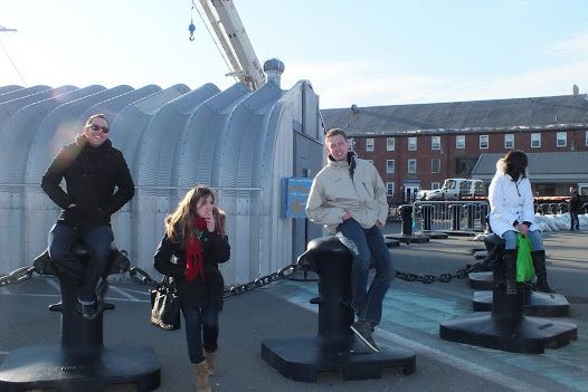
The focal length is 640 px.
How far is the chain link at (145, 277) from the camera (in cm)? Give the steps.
Edges: (129, 270), (160, 286)
Real size: about 30.9 cm
Size in pixels = sqrt((160 - 129)^2 + (286 - 270)^2) = 35 px
Depth = focal length * real size / size in pixels = 640 * 30.9 / 35 = 565.0 cm
